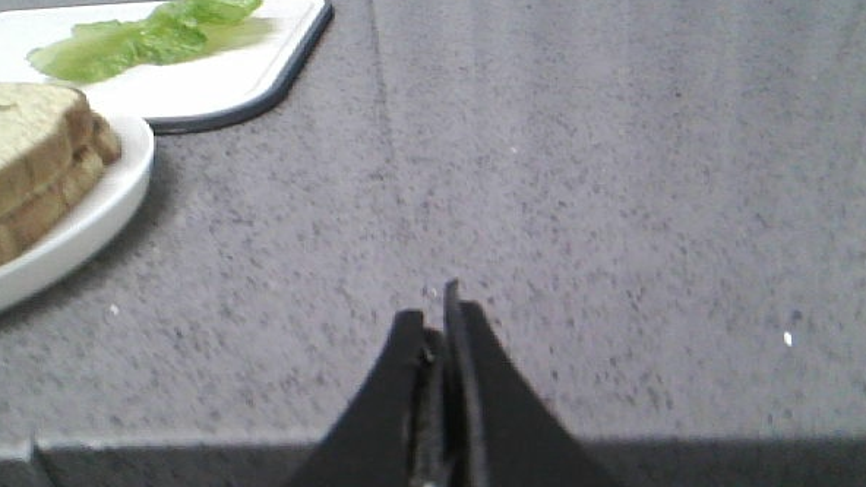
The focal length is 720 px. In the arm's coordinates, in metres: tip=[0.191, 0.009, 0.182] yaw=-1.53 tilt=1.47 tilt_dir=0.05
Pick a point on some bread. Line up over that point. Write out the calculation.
Bread: pixel (37, 142)
Going straight down, the gripper lands: below the picture
Offset right in the picture ≈ -0.164 m
Offset up in the picture ≈ 0.175 m
Picture right, in the arm's axes = (cos(yaw), sin(yaw)) = (cos(-1.53), sin(-1.53)) = (0.041, -0.999)
Picture up, in the arm's axes = (-sin(yaw), cos(yaw)) = (0.999, 0.041)
Move = offset right · picture right + offset up · picture up = -0.164 · (0.041, -0.999) + 0.175 · (0.999, 0.041) = (0.168, 0.171) m
Target = tip + move = (0.191, 0.009) + (0.168, 0.171) = (0.359, 0.180) m
Length of the move = √(0.168² + 0.171²) = 0.240 m
Lined up to begin with (within 0.02 m)? 0.240 ≥ 0.02, so no
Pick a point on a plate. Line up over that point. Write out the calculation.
Plate: pixel (85, 230)
Going straight down, the gripper lands: below the picture
Offset right in the picture ≈ -0.136 m
Offset up in the picture ≈ 0.140 m
Picture right, in the arm's axes = (cos(yaw), sin(yaw)) = (cos(-1.53), sin(-1.53)) = (0.041, -0.999)
Picture up, in the arm's axes = (-sin(yaw), cos(yaw)) = (0.999, 0.041)
Move = offset right · picture right + offset up · picture up = -0.136 · (0.041, -0.999) + 0.140 · (0.999, 0.041) = (0.134, 0.142) m
Target = tip + move = (0.191, 0.009) + (0.134, 0.142) = (0.325, 0.151) m
Length of the move = √(0.134² + 0.142²) = 0.195 m
Lined up to begin with (within 0.02 m)? 0.195 ≥ 0.02, so no
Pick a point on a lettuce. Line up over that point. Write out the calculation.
Lettuce: pixel (98, 50)
Going straight down, the gripper lands: below the picture
Offset right in the picture ≈ -0.215 m
Offset up in the picture ≈ 0.347 m
Picture right, in the arm's axes = (cos(yaw), sin(yaw)) = (cos(-1.53), sin(-1.53)) = (0.041, -0.999)
Picture up, in the arm's axes = (-sin(yaw), cos(yaw)) = (0.999, 0.041)
Move = offset right · picture right + offset up · picture up = -0.215 · (0.041, -0.999) + 0.347 · (0.999, 0.041) = (0.338, 0.229) m
Target = tip + move = (0.191, 0.009) + (0.338, 0.229) = (0.529, 0.238) m
Length of the move = √(0.338² + 0.229²) = 0.408 m
Lined up to begin with (within 0.02 m)? 0.408 ≥ 0.02, so no
